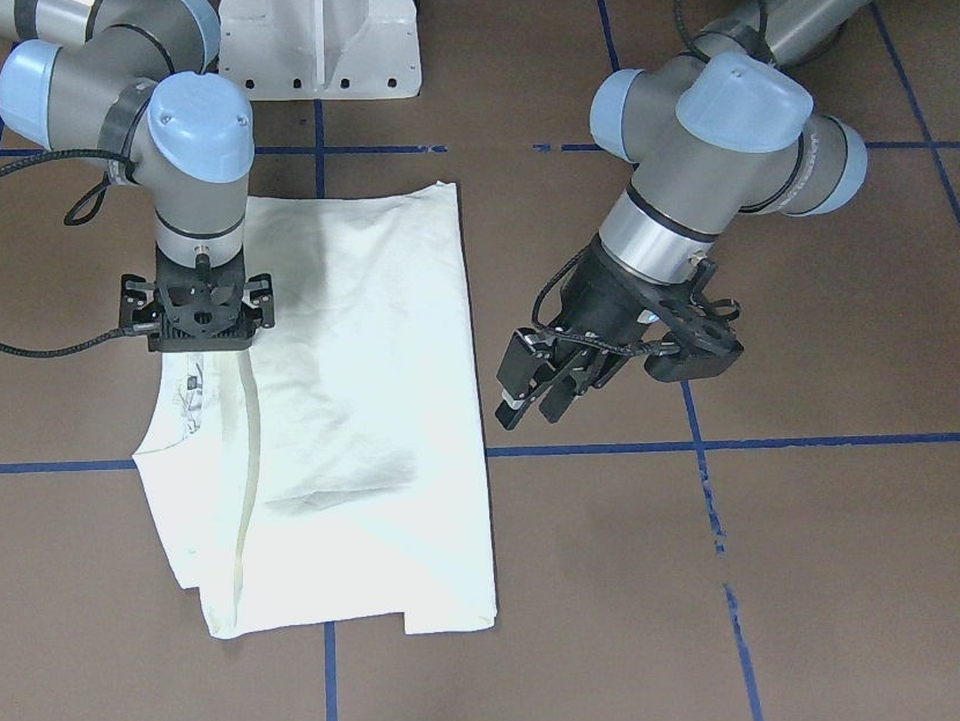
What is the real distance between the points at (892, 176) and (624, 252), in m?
0.67
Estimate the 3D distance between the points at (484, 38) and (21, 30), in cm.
66.2
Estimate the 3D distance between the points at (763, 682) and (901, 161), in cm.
69.5
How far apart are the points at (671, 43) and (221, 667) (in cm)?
97.3
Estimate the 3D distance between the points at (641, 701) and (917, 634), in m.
0.29
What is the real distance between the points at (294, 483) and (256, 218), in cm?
31.9
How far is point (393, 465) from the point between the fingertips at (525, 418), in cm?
16.7
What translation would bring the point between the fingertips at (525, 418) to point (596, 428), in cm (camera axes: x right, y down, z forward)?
10.2, 2.3, 14.4
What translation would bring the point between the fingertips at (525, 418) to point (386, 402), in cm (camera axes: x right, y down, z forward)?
-12.3, -0.6, 13.7
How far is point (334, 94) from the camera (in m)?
1.03
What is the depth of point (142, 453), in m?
0.82
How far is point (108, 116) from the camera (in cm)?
63.0
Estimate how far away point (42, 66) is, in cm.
59.4
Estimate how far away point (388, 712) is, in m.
0.73
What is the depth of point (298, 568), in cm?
77.3
